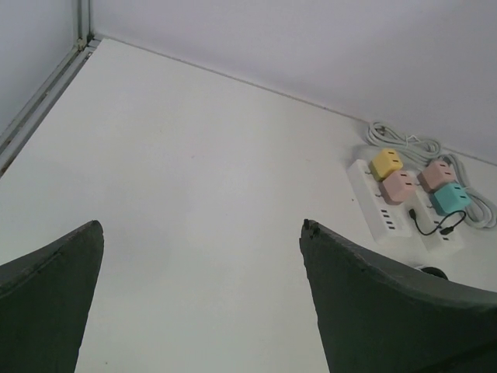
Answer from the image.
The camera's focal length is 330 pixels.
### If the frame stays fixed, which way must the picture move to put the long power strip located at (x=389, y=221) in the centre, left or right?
left

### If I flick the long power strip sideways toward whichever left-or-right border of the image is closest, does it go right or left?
right

